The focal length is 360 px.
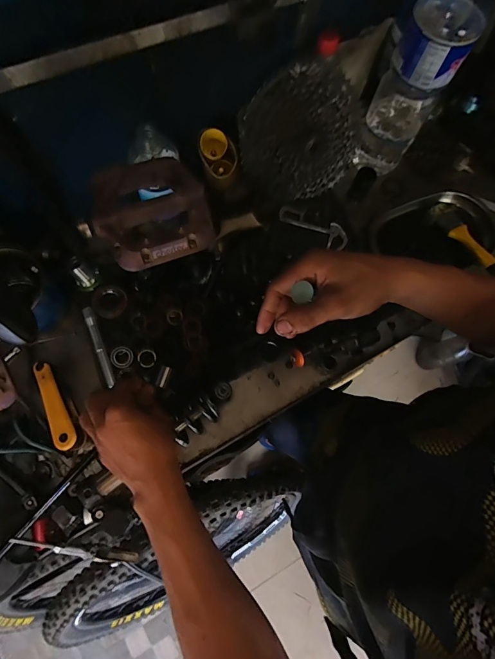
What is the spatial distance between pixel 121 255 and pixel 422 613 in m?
0.350

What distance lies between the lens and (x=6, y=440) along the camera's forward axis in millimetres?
480

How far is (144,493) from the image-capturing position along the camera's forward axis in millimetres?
364

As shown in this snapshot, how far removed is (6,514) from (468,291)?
0.597 metres

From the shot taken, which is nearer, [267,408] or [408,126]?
[267,408]

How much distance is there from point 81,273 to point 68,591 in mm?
602

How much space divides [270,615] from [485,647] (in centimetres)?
125.8

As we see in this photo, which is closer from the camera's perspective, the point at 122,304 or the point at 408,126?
the point at 122,304

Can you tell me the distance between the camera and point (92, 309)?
0.545 metres

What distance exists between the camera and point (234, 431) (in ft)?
1.703

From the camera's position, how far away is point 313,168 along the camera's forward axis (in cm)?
58.6

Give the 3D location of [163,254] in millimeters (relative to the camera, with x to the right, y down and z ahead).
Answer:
(-70, -62, 298)

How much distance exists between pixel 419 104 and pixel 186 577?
0.773m

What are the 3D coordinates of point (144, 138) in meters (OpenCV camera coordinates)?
(-0.135, -0.251, 0.470)

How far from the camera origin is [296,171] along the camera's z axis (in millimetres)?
578

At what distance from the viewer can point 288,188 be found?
60.7 cm

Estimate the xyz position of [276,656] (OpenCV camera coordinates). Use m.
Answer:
(0.024, 0.279, 0.306)

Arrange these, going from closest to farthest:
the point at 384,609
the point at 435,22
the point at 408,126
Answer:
the point at 384,609
the point at 435,22
the point at 408,126

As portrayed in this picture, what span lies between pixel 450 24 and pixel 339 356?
0.476 metres

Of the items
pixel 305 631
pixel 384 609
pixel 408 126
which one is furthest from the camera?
pixel 305 631

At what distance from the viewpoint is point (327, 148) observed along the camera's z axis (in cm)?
56.6

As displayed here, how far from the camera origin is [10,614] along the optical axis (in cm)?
83.8

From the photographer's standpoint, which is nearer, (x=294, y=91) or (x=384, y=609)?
(x=384, y=609)
